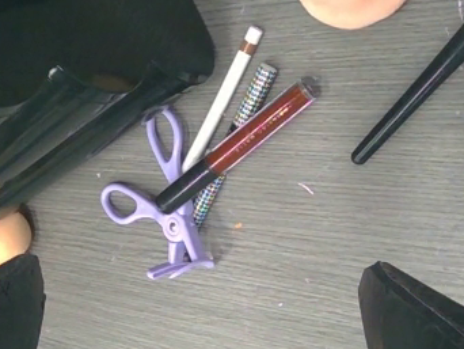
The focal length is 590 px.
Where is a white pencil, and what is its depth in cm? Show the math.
Location: (253, 38)
Edge pixels: (188, 169), (259, 27)
Size in the image = sqrt((259 - 188)**2 + (169 - 27)**2) = 159 px
Physical size ~ 8.8 cm
Depth = focal length * physical size / size in the image = 590 * 8.8 / 159 = 32.7 cm
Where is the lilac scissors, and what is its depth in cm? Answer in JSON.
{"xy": [187, 257], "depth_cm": 34.8}
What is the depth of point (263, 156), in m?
0.318
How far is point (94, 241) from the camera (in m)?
0.400
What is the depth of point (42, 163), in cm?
30.8
